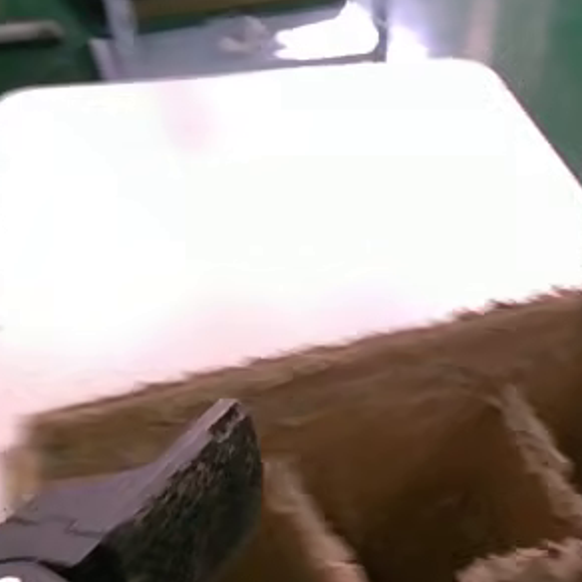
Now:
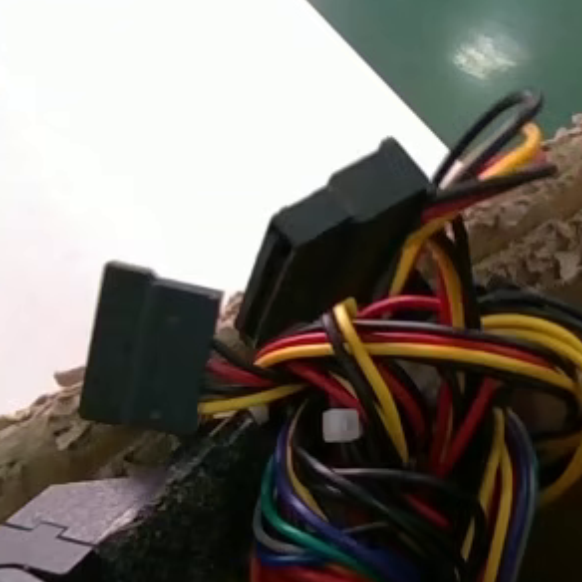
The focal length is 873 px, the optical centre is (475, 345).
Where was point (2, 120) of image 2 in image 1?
[351, 192]
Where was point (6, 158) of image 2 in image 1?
[352, 216]
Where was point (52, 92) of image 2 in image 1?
[384, 181]
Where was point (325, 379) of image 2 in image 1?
out of view
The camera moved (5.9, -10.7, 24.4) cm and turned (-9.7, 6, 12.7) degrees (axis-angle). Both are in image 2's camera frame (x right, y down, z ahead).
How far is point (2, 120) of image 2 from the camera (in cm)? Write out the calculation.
In image 1: (351, 192)
Lens distortion: small
With the camera's turn undone = (351, 192) rotated by (9.7, -6, -12.7) degrees = (199, 73)
Shift in x = 199 - 2 = 197 px
Pixels from centre = 199 - 475 = -276 px
Depth = (focal length · move right - pixels from centre · move ahead) / shift = (873 · 5.9 - (-276) · 24.4) / 197 = (5150.7 - (-6734.4)) / 197 = 11885.1 / 197 = 60.3 cm
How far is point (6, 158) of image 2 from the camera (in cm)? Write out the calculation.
In image 1: (352, 216)
Lens distortion: small
With the camera's turn undone = (352, 216) rotated by (9.7, -6, -12.7) degrees = (207, 99)
Shift in x = 207 - 6 = 201 px
Pixels from centre = 207 - 475 = -268 px
Depth = (focal length · move right - pixels from centre · move ahead) / shift = (873 · 5.9 - (-268) · 24.4) / 201 = (5150.7 - (-6539.2)) / 201 = 11689.9 / 201 = 58.2 cm
